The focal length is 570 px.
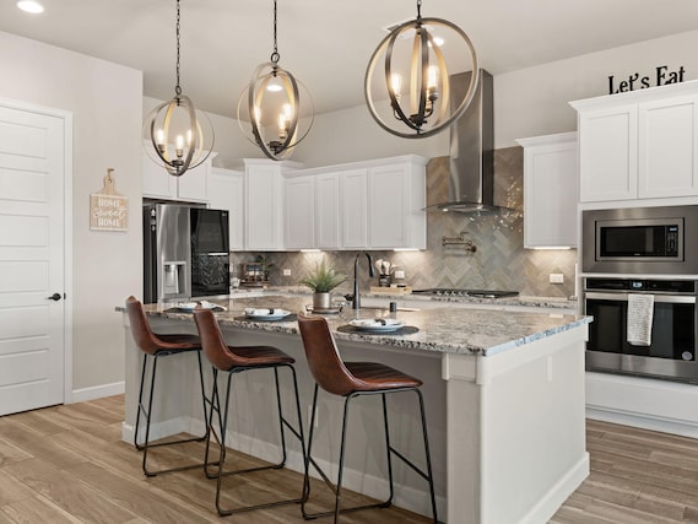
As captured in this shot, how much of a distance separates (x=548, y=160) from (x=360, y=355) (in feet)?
9.15

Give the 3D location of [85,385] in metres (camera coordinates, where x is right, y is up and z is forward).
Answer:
(-2.28, -1.07, 4.83)

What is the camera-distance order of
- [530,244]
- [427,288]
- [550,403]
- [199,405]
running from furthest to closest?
[427,288], [530,244], [199,405], [550,403]

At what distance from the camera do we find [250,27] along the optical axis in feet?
14.0

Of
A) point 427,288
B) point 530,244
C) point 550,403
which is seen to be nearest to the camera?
point 550,403

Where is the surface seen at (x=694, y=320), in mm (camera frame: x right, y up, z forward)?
(2365, -403, 3925)

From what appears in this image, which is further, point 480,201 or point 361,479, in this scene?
point 480,201

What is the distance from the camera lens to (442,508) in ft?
8.67

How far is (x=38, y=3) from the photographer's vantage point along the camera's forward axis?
3796 mm

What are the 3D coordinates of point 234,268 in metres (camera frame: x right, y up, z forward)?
(-1.40, -0.08, 6.89)

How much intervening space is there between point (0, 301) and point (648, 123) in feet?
16.4

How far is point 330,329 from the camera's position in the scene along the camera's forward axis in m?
2.48

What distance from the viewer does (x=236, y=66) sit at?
16.9 feet

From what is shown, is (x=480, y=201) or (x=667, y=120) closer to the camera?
(x=667, y=120)

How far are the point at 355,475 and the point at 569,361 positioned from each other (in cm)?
127

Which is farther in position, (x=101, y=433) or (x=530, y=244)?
(x=530, y=244)

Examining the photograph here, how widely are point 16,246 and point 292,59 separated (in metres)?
2.75

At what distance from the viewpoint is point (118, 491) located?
2.95 m

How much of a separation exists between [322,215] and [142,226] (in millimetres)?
1961

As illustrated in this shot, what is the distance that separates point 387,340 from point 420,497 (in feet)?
3.00

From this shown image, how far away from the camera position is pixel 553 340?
2.70 metres

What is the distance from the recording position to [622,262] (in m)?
4.21

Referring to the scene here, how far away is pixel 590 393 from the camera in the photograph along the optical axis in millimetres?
4348
